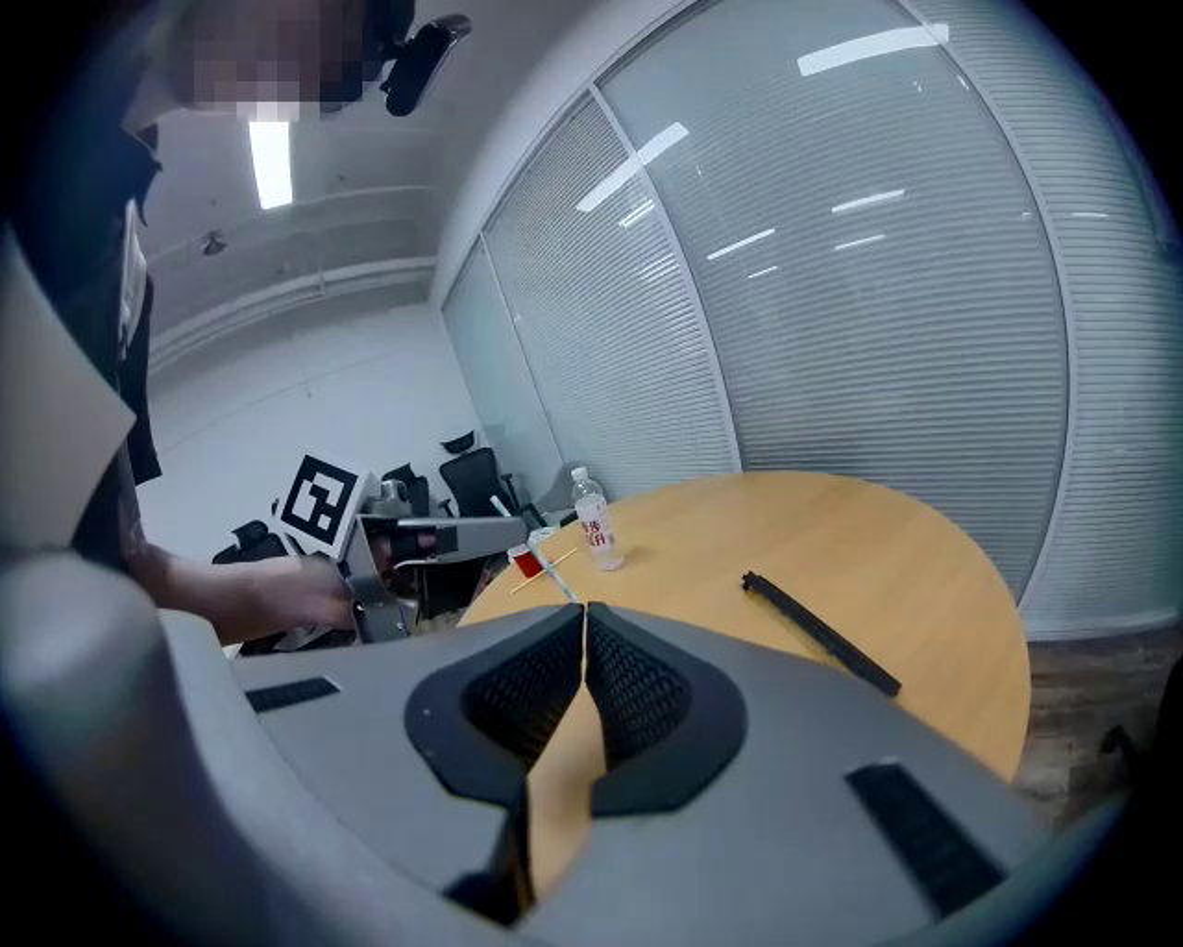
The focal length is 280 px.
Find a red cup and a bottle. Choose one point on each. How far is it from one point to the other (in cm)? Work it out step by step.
Red cup: pixel (531, 566), depth ≈ 64.2 cm
Bottle: pixel (588, 498), depth ≈ 54.3 cm
Gap in the image plane ≈ 22.4 cm
Depth gap = 64.2 - 54.3 = 9.9 cm
Distance = √(gap in the image plane² + depth gap²) = √(22.4² + 9.9²) = 24.5 cm
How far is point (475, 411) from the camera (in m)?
2.547
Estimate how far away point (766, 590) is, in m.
0.344
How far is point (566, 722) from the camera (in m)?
0.278
